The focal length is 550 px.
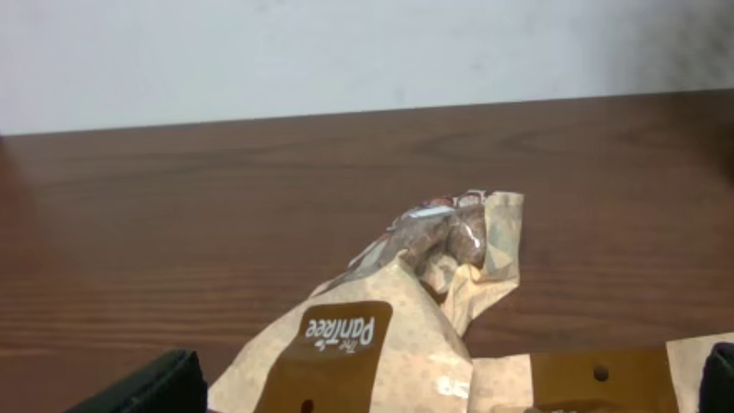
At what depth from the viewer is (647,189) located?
41.8 centimetres

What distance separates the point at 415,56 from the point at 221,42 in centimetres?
21.3

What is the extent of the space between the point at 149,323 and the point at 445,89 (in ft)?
1.26

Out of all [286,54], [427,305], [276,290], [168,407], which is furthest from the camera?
[286,54]

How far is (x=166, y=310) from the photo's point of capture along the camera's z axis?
1.253ft

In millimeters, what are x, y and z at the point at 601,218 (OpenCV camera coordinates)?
(178, 9, 397)

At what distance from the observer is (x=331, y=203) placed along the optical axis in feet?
1.53

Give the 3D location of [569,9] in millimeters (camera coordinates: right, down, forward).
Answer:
(209, -204, 536)

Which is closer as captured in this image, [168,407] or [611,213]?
[168,407]

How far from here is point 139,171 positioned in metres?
0.57

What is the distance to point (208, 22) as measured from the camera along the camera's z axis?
23.45 inches

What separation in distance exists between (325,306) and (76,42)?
19.77 inches

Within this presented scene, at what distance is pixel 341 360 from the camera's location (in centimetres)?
27.0

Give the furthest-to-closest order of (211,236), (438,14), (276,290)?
1. (438,14)
2. (211,236)
3. (276,290)

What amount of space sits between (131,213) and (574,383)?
403 mm

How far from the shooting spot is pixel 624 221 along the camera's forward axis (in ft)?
1.28

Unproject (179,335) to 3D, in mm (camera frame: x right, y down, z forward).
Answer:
(-118, 81, 359)

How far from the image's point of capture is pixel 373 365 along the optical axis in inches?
10.17

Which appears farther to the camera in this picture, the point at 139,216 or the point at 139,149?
the point at 139,149

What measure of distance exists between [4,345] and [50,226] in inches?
5.85

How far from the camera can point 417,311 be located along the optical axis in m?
0.27

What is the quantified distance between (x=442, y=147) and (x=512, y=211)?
19.7 centimetres

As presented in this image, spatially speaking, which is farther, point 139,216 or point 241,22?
point 241,22
